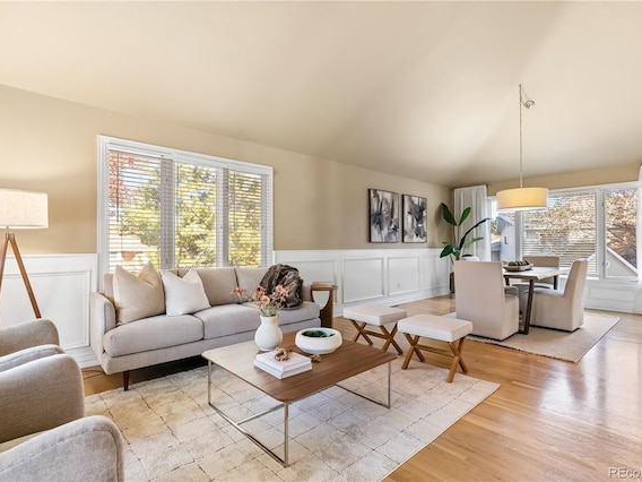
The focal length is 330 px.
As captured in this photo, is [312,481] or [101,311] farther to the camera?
[101,311]

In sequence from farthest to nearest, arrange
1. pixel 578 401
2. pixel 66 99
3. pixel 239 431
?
pixel 66 99
pixel 578 401
pixel 239 431

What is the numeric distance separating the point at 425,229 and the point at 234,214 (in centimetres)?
435

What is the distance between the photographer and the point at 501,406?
2323mm

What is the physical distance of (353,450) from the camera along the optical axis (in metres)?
1.83

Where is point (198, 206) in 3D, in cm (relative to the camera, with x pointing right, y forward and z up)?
(-146, 388, 41)

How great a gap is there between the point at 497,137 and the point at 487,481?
210 inches

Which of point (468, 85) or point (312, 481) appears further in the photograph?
point (468, 85)

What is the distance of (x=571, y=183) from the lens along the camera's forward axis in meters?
6.03

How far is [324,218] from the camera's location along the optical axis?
16.8 ft

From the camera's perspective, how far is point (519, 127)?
17.0 ft

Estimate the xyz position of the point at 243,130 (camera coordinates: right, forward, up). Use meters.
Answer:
(-0.97, 4.07, 1.37)

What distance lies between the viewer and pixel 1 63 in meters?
2.63

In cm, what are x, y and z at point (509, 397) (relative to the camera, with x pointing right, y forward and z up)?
(141, 246, -117)

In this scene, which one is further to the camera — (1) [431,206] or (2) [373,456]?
(1) [431,206]

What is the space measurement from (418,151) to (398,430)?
4641mm

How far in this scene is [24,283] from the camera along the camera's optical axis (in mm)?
2739

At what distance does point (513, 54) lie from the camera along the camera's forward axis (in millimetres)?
3872

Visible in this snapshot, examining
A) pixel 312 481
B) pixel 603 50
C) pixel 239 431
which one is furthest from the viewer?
pixel 603 50

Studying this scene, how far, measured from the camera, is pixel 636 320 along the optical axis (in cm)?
478

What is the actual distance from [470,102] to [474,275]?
2511 mm

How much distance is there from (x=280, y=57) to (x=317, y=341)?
2.72 m

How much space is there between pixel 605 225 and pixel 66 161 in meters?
7.78
